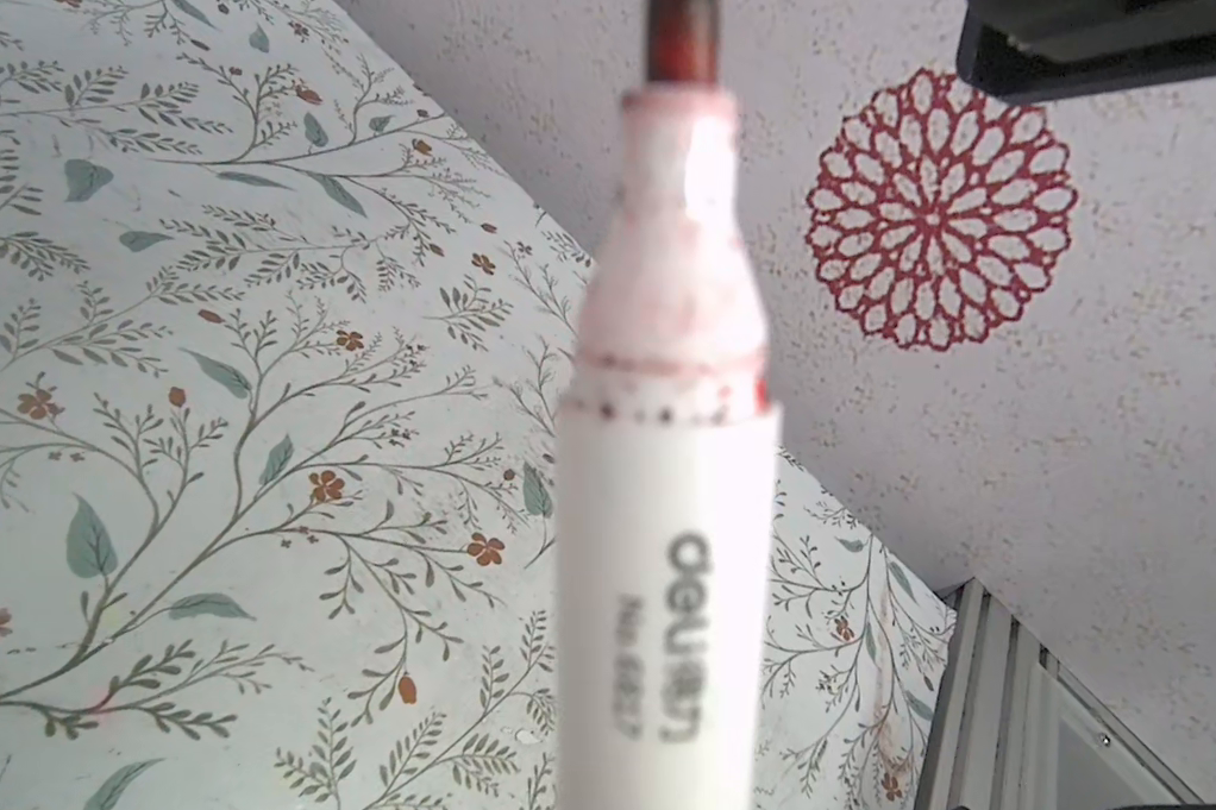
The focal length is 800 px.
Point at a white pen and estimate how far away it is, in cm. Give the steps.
Location: (670, 564)
Edges: (557, 575), (770, 576)
Apparent span = √((770 - 557)² + (576 - 575)²) = 213 px
Physical span ≈ 1.5 cm
Depth = focal length · physical span / apparent span = 800 · 1.5 / 213 = 5.6 cm
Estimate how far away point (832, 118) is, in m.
0.539
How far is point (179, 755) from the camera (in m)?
0.263
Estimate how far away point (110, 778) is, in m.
0.250
